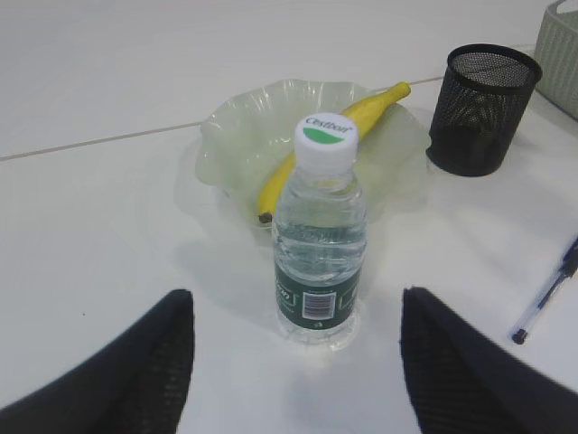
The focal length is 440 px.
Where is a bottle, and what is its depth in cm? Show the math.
Location: (320, 223)
Edge pixels: (273, 230), (366, 230)
Span in the image = 366 - 273 = 93 px
Actual span ≈ 5.5 cm
Distance = focal length · actual span / span in the image = 440 · 5.5 / 93 = 26.0 cm
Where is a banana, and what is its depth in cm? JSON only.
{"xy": [366, 112], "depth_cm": 43.8}
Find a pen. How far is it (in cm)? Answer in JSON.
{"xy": [566, 270], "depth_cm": 36.9}
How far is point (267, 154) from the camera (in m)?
0.471
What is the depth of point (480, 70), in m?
0.448
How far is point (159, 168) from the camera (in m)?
0.466
